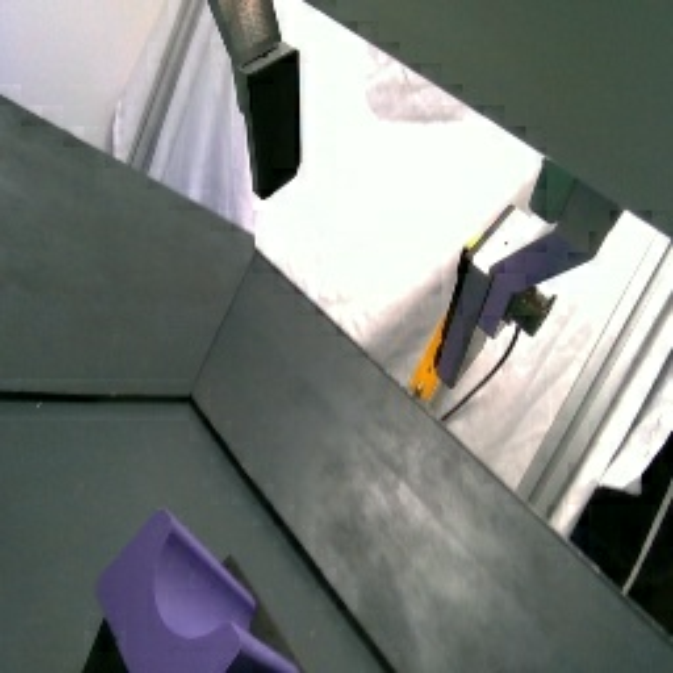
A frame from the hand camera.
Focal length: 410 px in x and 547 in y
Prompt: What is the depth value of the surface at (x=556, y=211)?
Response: 11.7 cm.

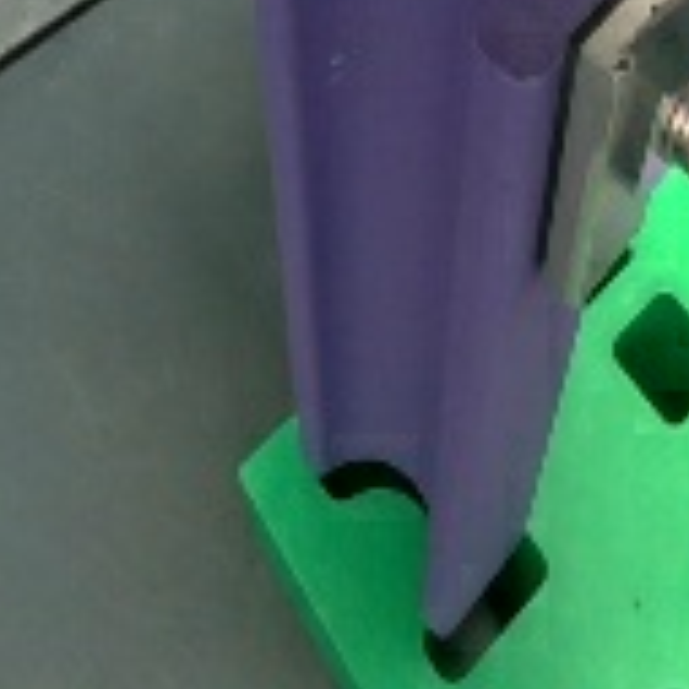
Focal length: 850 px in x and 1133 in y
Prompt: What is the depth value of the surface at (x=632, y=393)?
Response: 25.3 cm.

